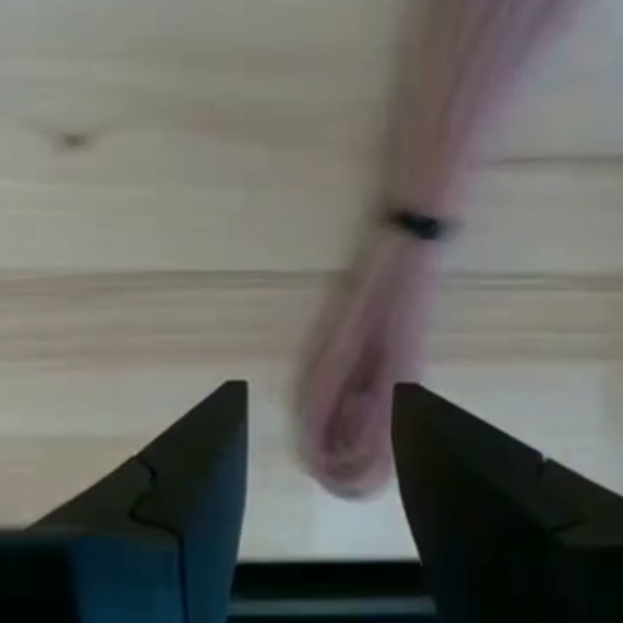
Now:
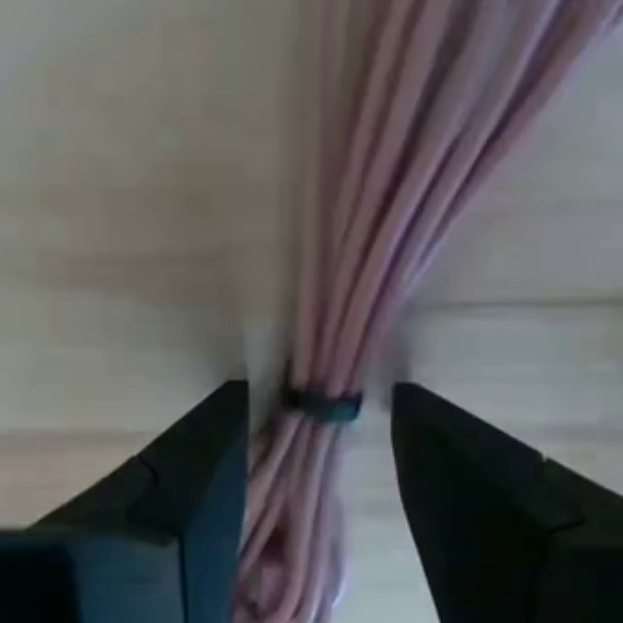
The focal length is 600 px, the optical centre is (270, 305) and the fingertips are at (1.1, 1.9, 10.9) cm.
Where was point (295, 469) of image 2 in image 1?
[386, 293]
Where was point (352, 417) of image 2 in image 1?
[445, 239]
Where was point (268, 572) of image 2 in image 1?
[352, 401]
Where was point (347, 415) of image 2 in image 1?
[439, 236]
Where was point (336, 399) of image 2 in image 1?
[432, 225]
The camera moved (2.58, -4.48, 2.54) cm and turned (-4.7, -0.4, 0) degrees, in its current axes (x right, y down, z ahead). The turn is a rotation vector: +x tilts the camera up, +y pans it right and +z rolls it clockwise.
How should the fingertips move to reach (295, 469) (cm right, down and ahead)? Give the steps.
In image 1: (386, 293)
Lens distortion: small
Corrected for the turn = (386, 293) rotated by (4.7, 0.4, 0) degrees = (391, 244)
Shift in y = 244 - 469 = -225 px
Pixels from centre = 244 - 305 = -61 px
Depth = (focal length × move down - pixels from centre × move ahead) / shift = (600 × (-4.48) - (-61) × 2.54) / (-225) = (-2688 - (-154.94)) / (-225) = -2533.06 / (-225) = 11.3 cm
Right of the camera = (x - centre x) × depth / focal length = (295 - 270) × 11.3 / 600 = 0.5 cm
Down from the camera = (y - centre y) × depth / focal length = (469 - 305) × 11.3 / 600 = 3.1 cm
From the fingertips = (right, down, depth) - fingertips = (0.5, 3.1, 11.3) - (1.1, 1.9, 10.9) = (-0.6, 1.2, 0.4) cm
Is that point where the fingertips would close? maybe
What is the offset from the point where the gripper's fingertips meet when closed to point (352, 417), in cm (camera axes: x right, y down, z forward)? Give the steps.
In image 1: (445, 239)
Lens distortion: small
Corrected for the turn = (445, 239) rotated by (4.7, 0.4, 0) degrees = (452, 188)
Shift in y = 188 - 417 = -229 px
Pixels from centre = 188 - 305 = -117 px
Depth = (focal length × move down - pixels from centre × move ahead) / shift = (600 × (-4.48) - (-117) × 2.54) / (-229) = (-2688 - (-297.18)) / (-229) = -2390.82 / (-229) = 10.4 cm
Right of the camera = (x - centre x) × depth / focal length = (352 - 270) × 10.4 / 600 = 1.4 cm
Down from the camera = (y - centre y) × depth / focal length = (417 - 305) × 10.4 / 600 = 1.9 cm
From the fingertips = (right, down, depth) - fingertips = (1.4, 1.9, 10.4) - (1.1, 1.9, 10.9) = (0.3, 0.0, -0.5) cm
Is that point where the fingertips would close? yes
